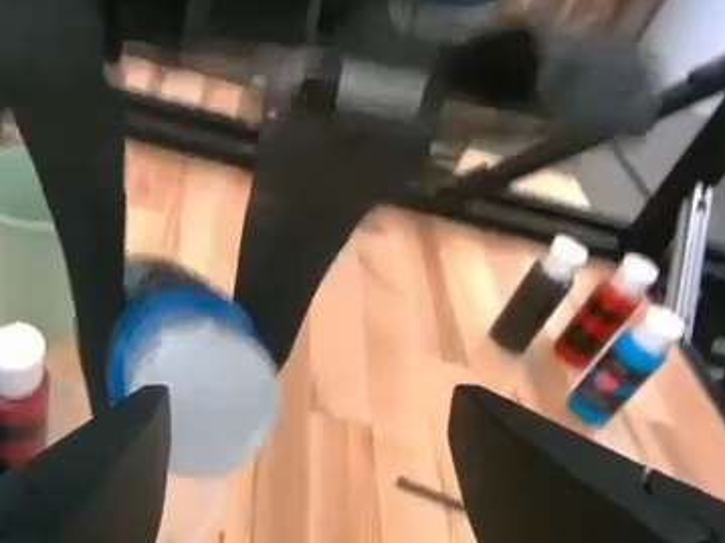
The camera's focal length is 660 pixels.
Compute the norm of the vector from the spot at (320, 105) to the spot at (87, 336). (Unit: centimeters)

Estimated: 6.7 cm.

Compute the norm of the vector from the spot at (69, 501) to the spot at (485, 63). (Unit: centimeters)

Estimated: 11.1 cm.

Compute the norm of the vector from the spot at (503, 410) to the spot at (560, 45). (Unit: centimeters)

Estimated: 7.8 cm.

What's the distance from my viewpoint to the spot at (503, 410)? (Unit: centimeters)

Approximately 9.7 cm.

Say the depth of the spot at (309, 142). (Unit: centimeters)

It's about 12.8 cm away.

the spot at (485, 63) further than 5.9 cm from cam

Yes.

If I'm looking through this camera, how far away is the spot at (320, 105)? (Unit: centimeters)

I'd say 12.8 cm.

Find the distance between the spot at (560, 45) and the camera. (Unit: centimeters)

It's 13.7 cm away.

